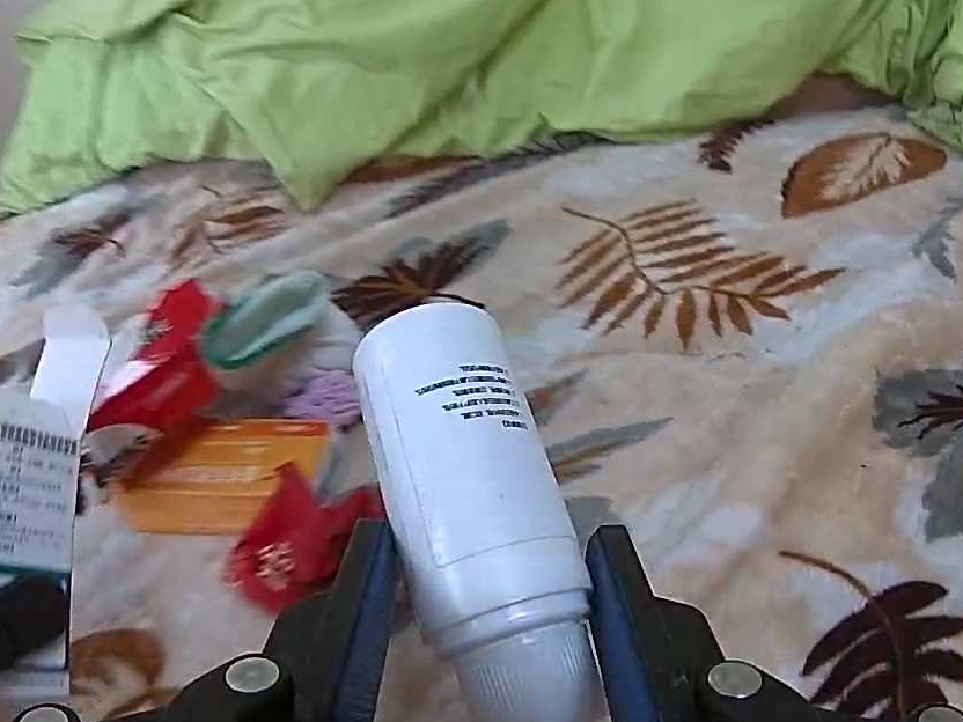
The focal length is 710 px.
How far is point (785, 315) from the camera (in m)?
0.33
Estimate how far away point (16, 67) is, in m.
0.90
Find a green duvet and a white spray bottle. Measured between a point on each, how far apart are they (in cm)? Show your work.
Green duvet: at (498, 16), depth ~ 52.2 cm
White spray bottle: at (469, 468), depth ~ 11.5 cm
Difference across the image ~ 28.8 cm
Depth difference = 52.2 - 11.5 = 40.7 cm
Total distance = sqrt(difference across the image**2 + depth difference**2) = sqrt(28.8**2 + 40.7**2) = 49.9 cm
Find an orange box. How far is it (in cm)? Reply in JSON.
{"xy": [225, 464], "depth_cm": 28.9}
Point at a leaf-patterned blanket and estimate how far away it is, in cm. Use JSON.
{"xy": [902, 365], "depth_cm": 28.0}
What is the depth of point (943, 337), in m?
0.29
